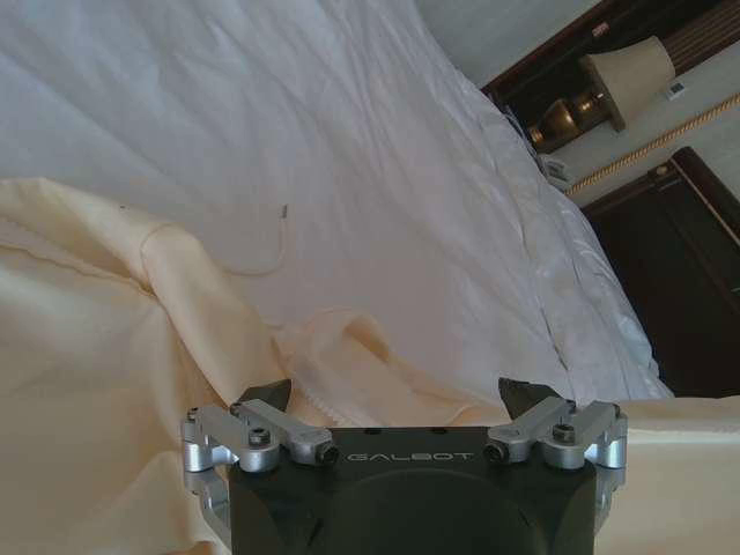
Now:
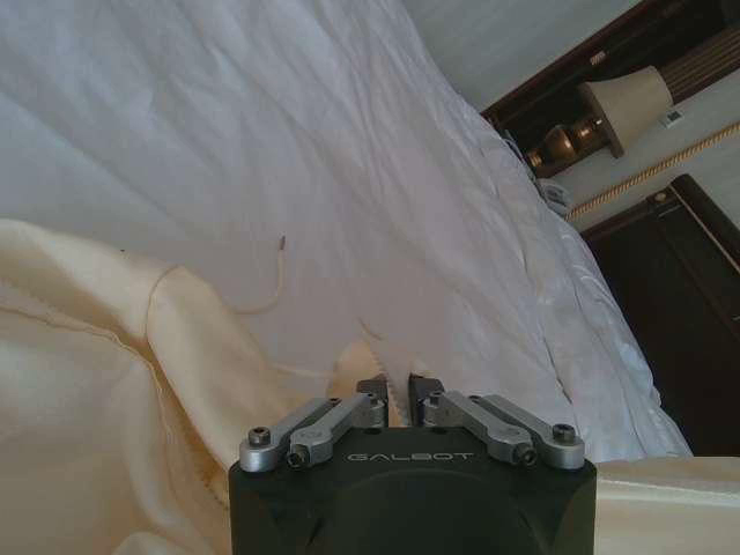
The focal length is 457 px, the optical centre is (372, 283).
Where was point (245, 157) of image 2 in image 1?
[247, 130]
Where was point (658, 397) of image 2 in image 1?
[656, 368]
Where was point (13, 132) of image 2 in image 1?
[34, 105]
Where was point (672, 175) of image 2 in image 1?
[673, 147]
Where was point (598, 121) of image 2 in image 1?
[599, 95]
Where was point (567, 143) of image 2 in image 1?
[568, 118]
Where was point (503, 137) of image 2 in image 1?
[503, 112]
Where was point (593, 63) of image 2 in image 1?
[595, 34]
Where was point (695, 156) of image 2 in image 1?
[697, 129]
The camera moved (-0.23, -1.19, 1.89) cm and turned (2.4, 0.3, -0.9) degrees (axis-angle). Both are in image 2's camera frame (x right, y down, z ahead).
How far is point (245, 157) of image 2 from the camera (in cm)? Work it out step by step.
In image 1: (247, 130)
Lens distortion: small
Without the rotation = (247, 130) rotated by (-2.4, -0.3, 0.9) degrees = (248, 149)
Shift in y = 149 - 157 = -8 px, too small to triangulate
Depth by eye: about 34.5 cm
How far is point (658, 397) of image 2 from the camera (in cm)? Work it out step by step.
In image 1: (656, 368)
Lens distortion: small
Without the rotation = (656, 368) rotated by (-2.4, -0.3, 0.9) degrees = (654, 392)
Shift in y = 392 - 397 = -5 px, too small to triangulate
Depth by eye: about 168.0 cm
